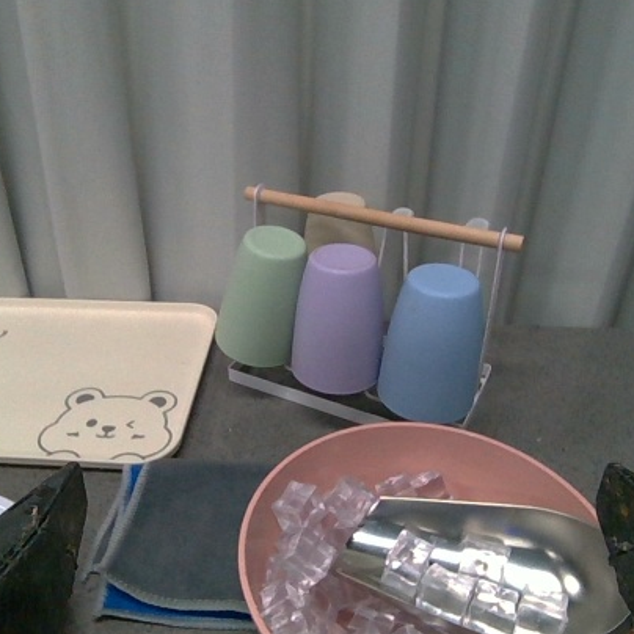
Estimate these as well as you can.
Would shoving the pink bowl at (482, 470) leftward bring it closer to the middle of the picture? Yes.
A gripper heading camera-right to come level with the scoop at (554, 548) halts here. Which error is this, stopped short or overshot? Stopped short.
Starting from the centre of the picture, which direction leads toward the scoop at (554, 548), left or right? Right.
